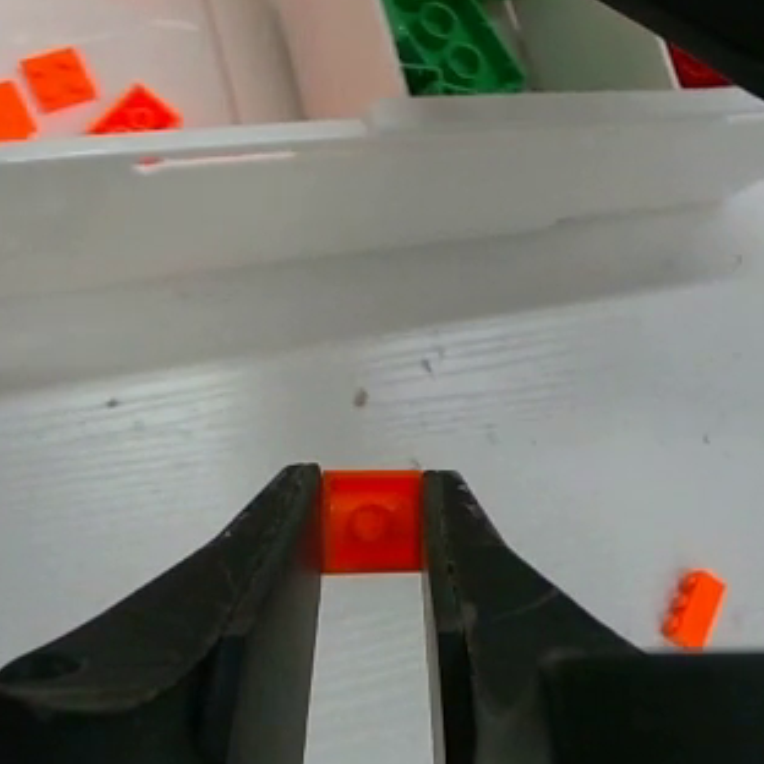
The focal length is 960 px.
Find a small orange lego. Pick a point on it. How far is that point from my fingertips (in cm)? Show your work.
Where the fingertips would meet: at (387, 490), depth ≈ 14.9 cm
Small orange lego: at (373, 532), depth ≈ 13.8 cm
Forward = object depth - fingertip depth = 13.8 - 14.9 = -1.1 cm
Right of the fingertips ≈ -0.2 cm
Down from the fingertips ≈ 0.5 cm
Total distance = sqrt(forward^2 + right^2 + down^2) = sqrt((-1.1)^2 + (-0.2)^2 + 0.5^2) = 1.2 cm
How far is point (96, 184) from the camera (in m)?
0.192
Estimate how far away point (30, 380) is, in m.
0.250
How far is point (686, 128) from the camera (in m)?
0.249
